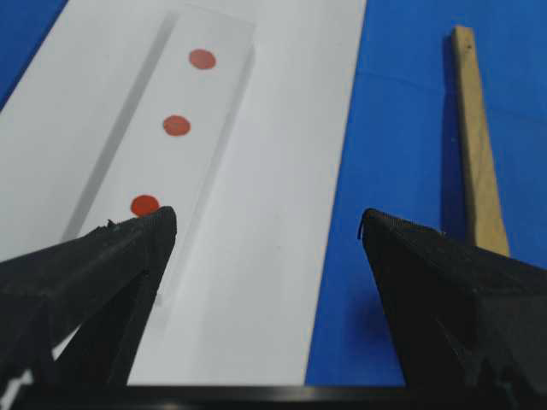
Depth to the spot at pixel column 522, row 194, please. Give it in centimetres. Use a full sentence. The spot at pixel column 522, row 194 is at a depth of 39.3 cm.
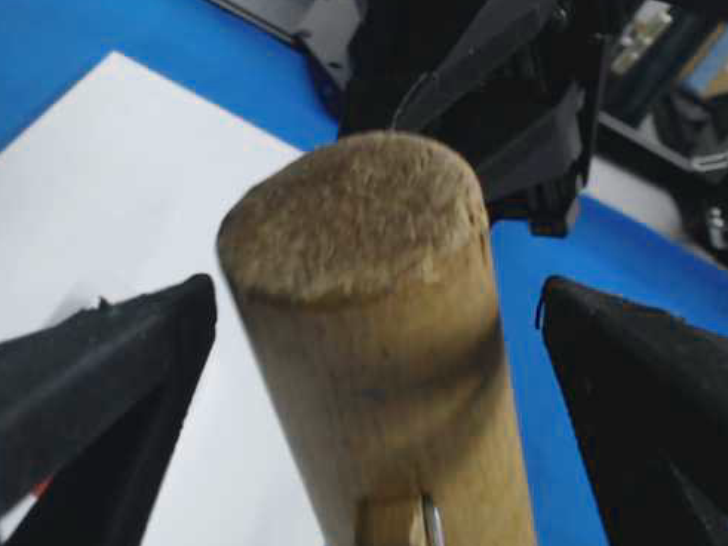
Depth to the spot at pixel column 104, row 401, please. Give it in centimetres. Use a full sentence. The spot at pixel column 104, row 401 is at a depth of 11.8 cm.
